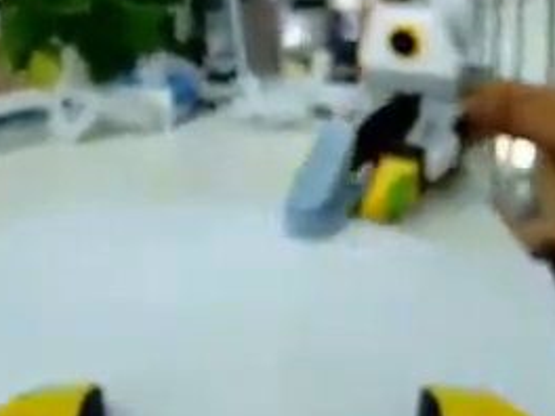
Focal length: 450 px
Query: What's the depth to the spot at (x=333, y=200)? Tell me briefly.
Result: I'd say 238 mm.
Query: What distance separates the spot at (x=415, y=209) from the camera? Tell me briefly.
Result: Maybe 291 mm.
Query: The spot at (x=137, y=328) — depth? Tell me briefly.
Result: Its depth is about 163 mm.
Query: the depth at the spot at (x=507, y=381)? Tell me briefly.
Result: It's roughly 131 mm from the lens.
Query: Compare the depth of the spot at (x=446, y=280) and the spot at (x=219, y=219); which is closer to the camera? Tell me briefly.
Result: The spot at (x=446, y=280) is the nearer one.
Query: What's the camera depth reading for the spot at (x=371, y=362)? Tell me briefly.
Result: 148 mm, roughly.
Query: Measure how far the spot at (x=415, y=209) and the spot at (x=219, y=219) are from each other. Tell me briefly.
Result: Around 129 mm.
